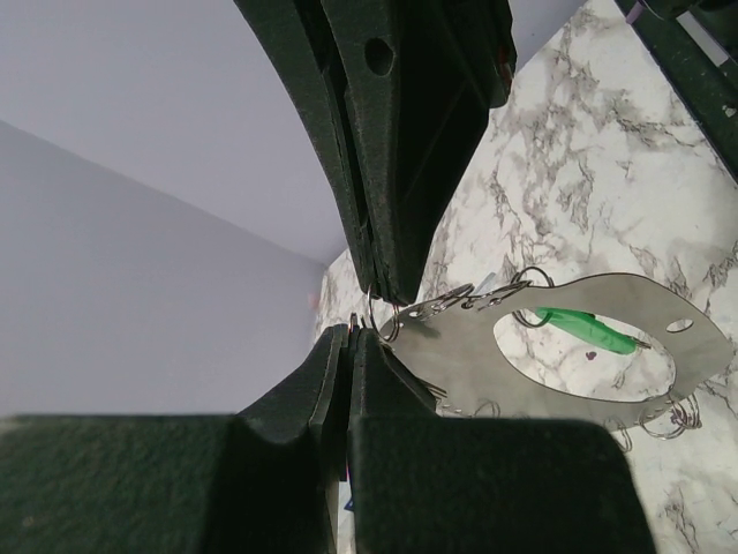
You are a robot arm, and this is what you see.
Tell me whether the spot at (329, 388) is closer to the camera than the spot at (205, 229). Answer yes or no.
Yes
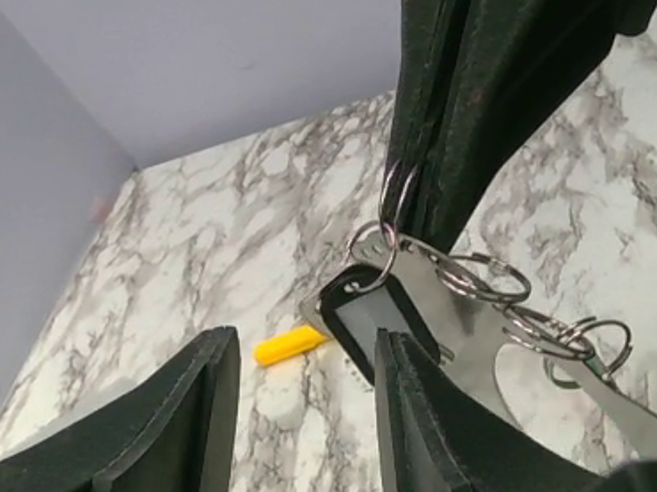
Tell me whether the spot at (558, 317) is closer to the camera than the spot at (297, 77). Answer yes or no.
Yes
